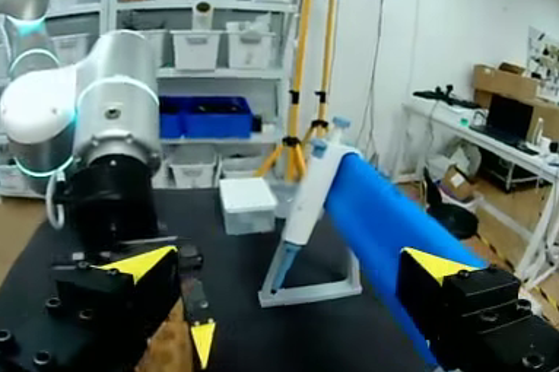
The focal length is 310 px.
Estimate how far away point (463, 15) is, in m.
2.645
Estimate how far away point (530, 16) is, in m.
2.894
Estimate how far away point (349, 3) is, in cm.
234.1
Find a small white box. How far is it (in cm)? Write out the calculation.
Location: (247, 200)
Edges: (222, 207), (275, 204)
Apparent size = sqrt((275 - 222)**2 + (207 - 204)**2) = 53 px
True size ~ 10.6 cm
Distance from the camera = focal length * true size / apparent size = 310 * 10.6 / 53 = 62.0 cm
